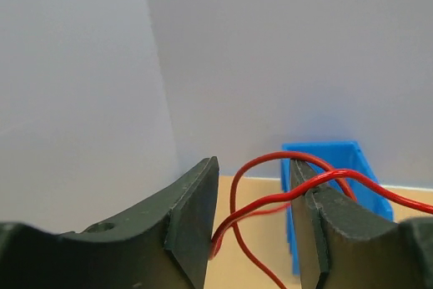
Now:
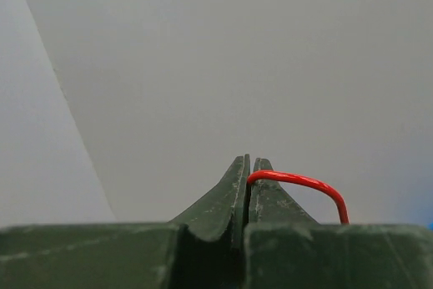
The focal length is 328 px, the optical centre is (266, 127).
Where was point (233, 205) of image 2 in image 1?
on the gripper
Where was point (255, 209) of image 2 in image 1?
on the gripper
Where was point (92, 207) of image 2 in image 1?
[142, 56]
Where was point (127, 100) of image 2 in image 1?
out of view
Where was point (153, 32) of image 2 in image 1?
out of view
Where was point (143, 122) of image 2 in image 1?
out of view
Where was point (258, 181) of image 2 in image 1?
on the gripper
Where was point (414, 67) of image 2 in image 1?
out of view
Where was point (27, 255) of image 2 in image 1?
on the gripper
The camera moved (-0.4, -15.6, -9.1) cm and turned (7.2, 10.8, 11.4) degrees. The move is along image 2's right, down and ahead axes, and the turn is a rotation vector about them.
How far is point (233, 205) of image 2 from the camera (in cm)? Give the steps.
Match in image 1: it moves with the camera, so can't triangulate
Depth: about 8.9 cm
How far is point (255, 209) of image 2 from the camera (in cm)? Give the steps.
Match in image 1: it moves with the camera, so can't triangulate
Depth: about 8.6 cm
